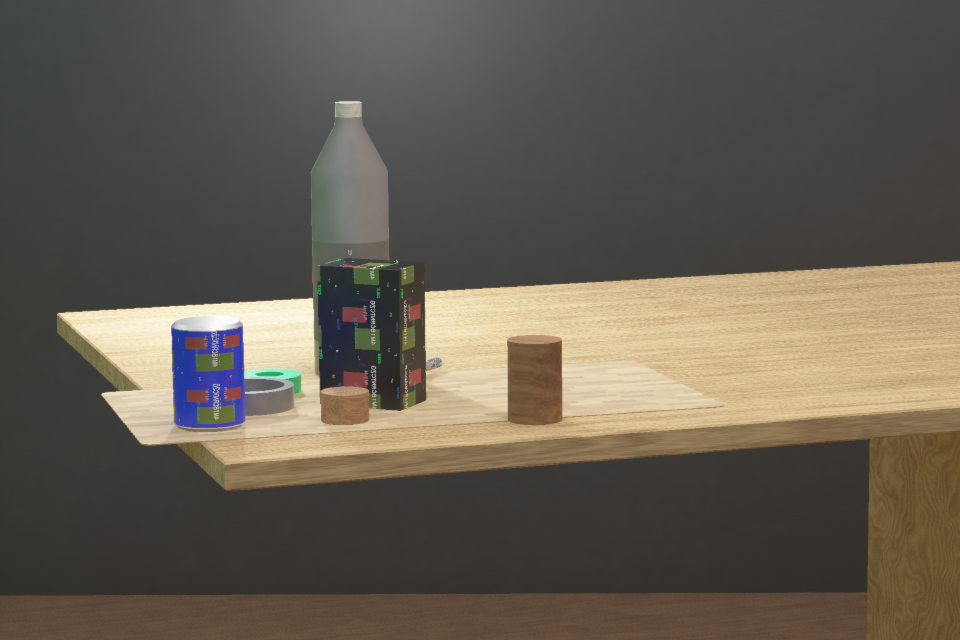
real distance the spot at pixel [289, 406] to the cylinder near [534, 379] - 1 ft.
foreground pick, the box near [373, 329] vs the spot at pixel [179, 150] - The box near [373, 329].
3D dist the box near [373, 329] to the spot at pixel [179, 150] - 8 ft.
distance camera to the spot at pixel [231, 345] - 9 ft.
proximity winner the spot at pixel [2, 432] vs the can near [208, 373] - The can near [208, 373].
